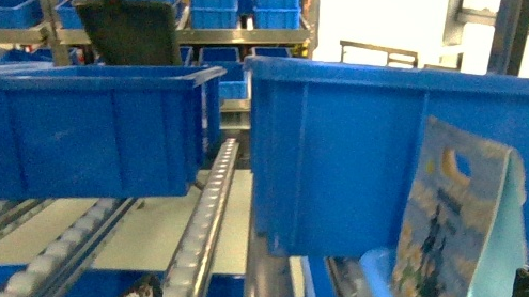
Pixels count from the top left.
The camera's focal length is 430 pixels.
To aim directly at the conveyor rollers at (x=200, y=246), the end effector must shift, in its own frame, down.
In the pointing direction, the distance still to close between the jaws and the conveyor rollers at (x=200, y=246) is 0.318 m.
